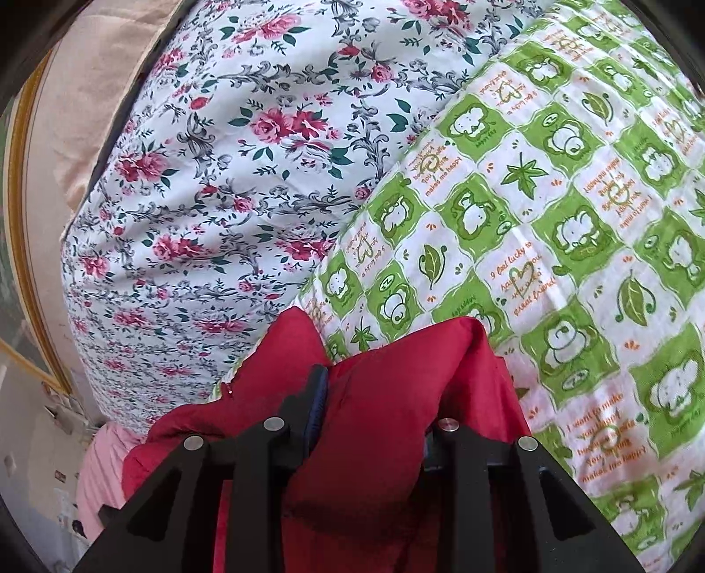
Question: Range to the surface at (230, 96), in cm? Number only.
Answer: 13.3

Question: Depth of the surface at (389, 165) from the viewer, in cm? Number only.
Answer: 19.1

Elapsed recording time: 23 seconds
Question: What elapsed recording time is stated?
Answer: 23 seconds

Question: How far does the camera sit from the surface at (325, 120), in cm? Number only.
Answer: 16.2

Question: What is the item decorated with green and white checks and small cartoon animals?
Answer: A patterned fabric sheet or blanket

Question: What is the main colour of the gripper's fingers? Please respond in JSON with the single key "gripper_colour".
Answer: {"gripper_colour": "black"}

Question: Range to the green-and-white checked blanket near (551, 212), in cm? Number only.
Answer: 11.3

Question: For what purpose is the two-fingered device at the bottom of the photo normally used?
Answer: It is normally used to grasp and hold objects.

